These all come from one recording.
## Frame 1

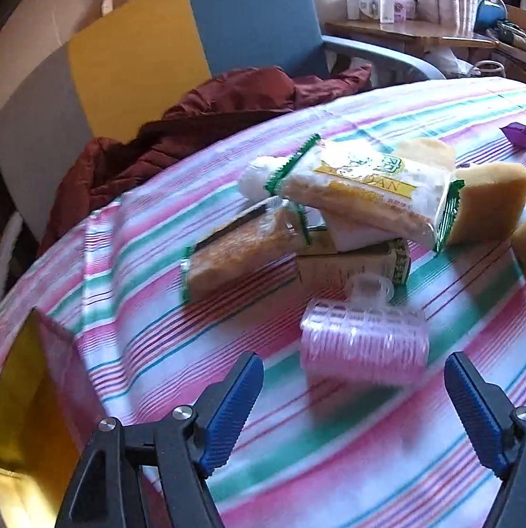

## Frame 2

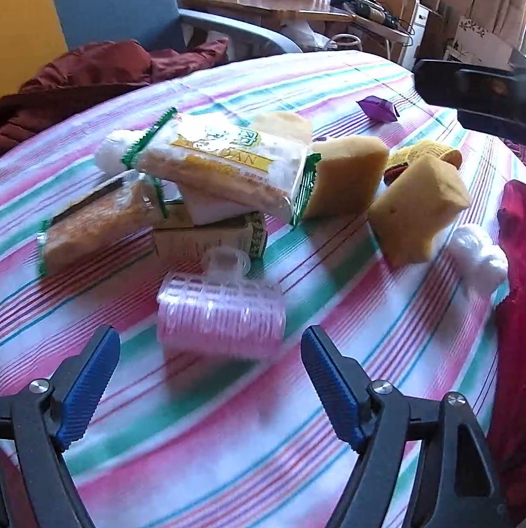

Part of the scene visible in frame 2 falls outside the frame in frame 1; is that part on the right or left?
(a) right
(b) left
a
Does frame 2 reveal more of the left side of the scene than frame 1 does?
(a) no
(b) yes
a
